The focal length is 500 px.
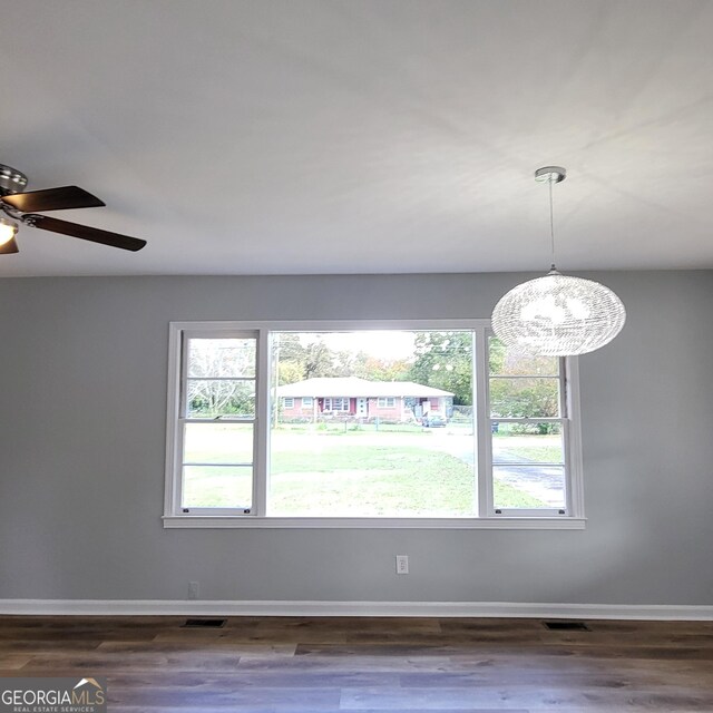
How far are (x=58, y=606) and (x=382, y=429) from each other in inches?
105

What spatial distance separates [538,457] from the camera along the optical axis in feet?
12.2

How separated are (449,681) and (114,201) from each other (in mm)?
3056

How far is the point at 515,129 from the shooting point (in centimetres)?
177

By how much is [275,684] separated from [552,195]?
9.53 ft

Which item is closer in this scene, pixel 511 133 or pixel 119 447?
pixel 511 133

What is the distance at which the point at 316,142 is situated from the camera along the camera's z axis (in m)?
1.85

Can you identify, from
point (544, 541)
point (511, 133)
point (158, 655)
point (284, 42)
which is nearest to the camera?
point (284, 42)

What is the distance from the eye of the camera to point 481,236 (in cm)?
293

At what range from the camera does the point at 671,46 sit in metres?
1.36

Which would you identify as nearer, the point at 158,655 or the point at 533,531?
the point at 158,655

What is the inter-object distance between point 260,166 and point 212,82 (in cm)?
54

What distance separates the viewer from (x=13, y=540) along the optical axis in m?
3.66

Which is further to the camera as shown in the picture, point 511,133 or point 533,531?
point 533,531

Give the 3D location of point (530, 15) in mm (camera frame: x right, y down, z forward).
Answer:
(439, -860, 1257)

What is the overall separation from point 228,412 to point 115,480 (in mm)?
954

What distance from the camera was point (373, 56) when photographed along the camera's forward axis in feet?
4.58

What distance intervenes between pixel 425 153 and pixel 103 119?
116 centimetres

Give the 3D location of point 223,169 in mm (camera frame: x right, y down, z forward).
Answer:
(-557, -781, 2088)

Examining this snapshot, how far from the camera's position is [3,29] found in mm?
1301

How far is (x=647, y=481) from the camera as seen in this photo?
141 inches

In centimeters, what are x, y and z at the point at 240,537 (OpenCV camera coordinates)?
(-85, 132, 364)

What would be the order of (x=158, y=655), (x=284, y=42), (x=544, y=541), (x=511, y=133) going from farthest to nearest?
(x=544, y=541), (x=158, y=655), (x=511, y=133), (x=284, y=42)
